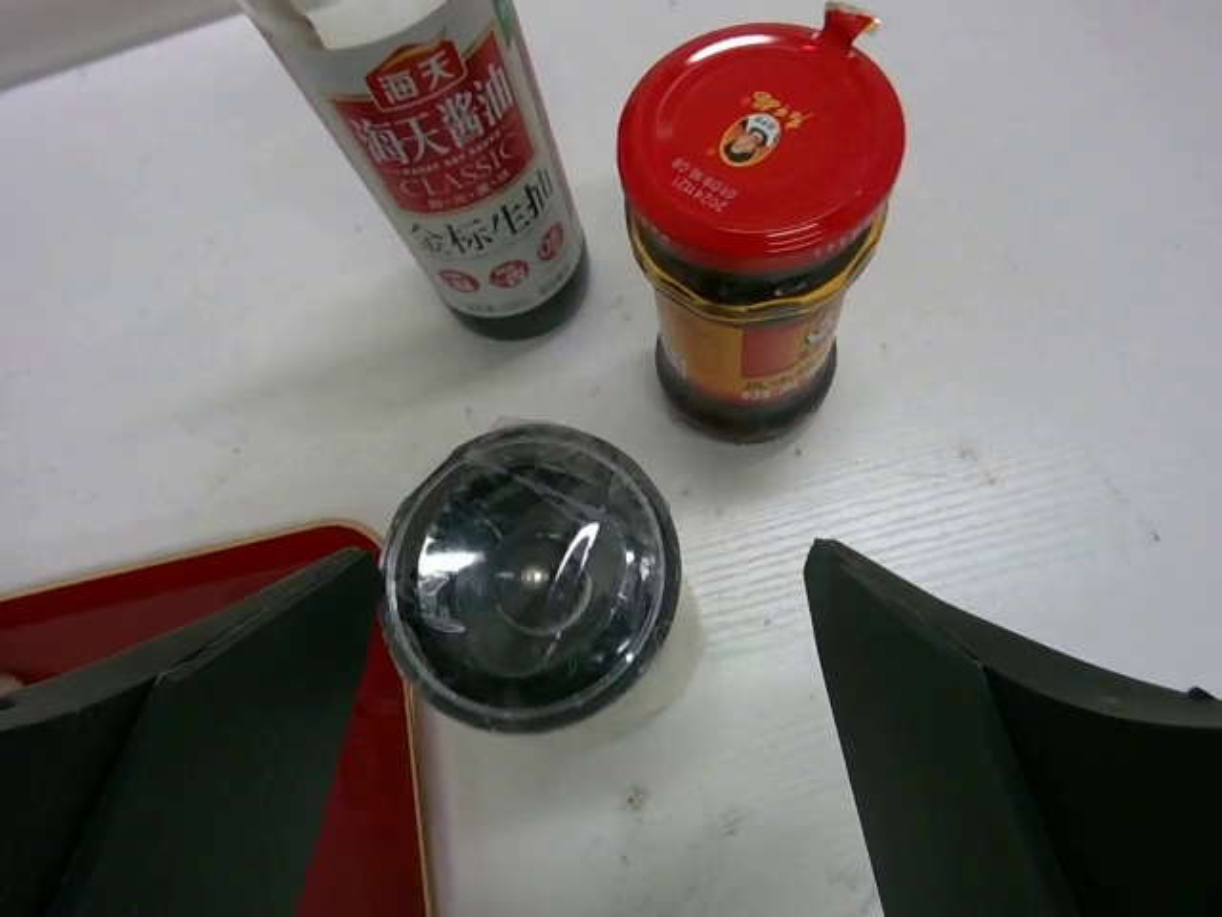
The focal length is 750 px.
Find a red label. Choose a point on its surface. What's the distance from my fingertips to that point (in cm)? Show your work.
Where the fingertips would meet: at (589, 562), depth ≈ 14.9 cm
Red label: at (443, 134), depth ≈ 20.3 cm
Forward = object depth - fingertip depth = 20.3 - 14.9 = 5.4 cm
Right of the fingertips ≈ -4.1 cm
Down from the fingertips ≈ -10.9 cm
Straight-line distance = √(forward² + right² + down²) = √(5.4² + (-4.1)² + (-10.9)²) = 12.8 cm
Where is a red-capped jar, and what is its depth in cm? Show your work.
Pixel: (760, 134)
Edge pixels: (636, 254), (886, 203)
Apparent size = √((886 - 636)² + (254 - 203)²) = 255 px
Real size ≈ 6.0 cm
Distance from the camera = focal length · real size / apparent size = 750 · 6.0 / 255 = 17.6 cm
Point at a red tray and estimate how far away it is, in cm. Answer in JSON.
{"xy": [367, 870], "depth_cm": 25.7}
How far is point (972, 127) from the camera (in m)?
0.319
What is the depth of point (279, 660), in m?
0.108
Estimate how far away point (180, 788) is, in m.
0.083
